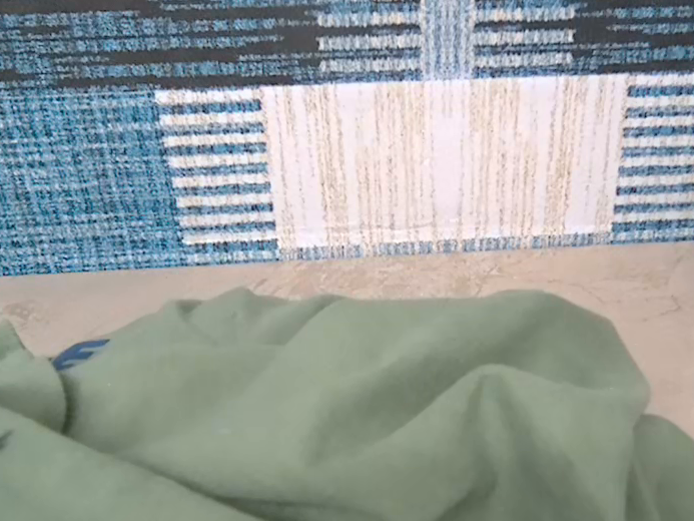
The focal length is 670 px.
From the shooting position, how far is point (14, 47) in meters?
0.471

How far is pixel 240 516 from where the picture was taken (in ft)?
0.545

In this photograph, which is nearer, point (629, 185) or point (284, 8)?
point (284, 8)

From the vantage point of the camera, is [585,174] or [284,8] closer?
[284,8]

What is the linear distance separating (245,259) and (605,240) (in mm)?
277

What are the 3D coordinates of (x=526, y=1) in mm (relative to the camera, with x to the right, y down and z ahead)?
(121, -158, 449)

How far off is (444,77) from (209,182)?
7.05 inches

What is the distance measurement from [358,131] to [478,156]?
3.46 inches

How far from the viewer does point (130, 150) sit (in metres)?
0.496

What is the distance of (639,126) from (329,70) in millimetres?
223

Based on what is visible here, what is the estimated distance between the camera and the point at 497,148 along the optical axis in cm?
48.7

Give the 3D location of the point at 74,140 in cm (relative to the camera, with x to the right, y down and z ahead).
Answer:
(-18.0, -7.4, 49.3)

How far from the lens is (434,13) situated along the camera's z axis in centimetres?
45.4

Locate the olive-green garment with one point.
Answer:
[307, 458]

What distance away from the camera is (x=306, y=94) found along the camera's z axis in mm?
479

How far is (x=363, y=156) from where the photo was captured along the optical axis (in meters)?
0.494

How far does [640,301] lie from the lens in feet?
1.329
